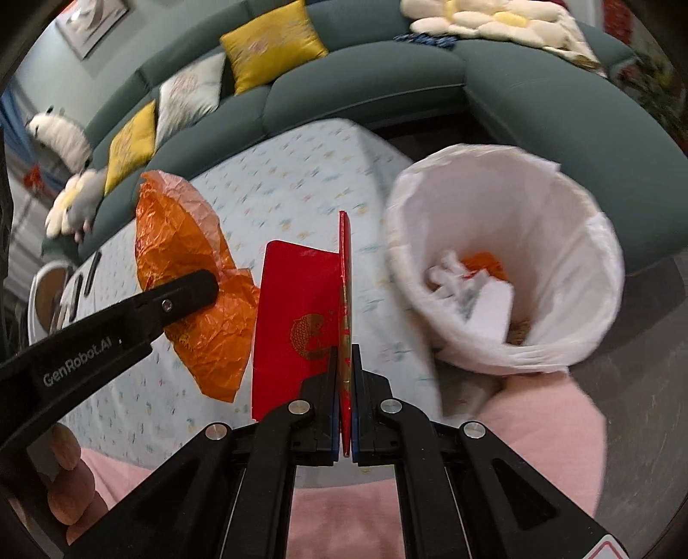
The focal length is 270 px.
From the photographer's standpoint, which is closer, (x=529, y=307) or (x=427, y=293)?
(x=427, y=293)

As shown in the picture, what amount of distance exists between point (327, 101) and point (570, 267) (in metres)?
0.79

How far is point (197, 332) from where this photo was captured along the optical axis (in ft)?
0.38

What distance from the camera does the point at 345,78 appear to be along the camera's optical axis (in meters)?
0.65

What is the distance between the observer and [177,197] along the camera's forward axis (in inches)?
4.33

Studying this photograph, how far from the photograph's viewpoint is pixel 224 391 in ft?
0.40

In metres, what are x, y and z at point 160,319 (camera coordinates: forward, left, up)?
(0.092, 0.078, -0.013)

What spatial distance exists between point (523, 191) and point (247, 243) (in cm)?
37.0

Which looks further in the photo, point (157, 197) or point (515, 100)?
point (515, 100)

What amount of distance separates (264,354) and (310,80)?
3.099 feet

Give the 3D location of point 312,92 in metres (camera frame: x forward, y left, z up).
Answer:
(0.677, 0.104, 0.626)

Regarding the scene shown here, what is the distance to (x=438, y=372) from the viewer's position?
25.2 centimetres

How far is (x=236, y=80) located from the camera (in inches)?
33.78

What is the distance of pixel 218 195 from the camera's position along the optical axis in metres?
0.42

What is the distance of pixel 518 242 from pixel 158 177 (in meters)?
0.43

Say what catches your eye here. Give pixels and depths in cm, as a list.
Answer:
- red envelope [297,326]: 11.8 cm
- bin [572,275]: 23.4 cm

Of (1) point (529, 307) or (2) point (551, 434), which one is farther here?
(1) point (529, 307)

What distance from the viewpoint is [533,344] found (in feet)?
0.91
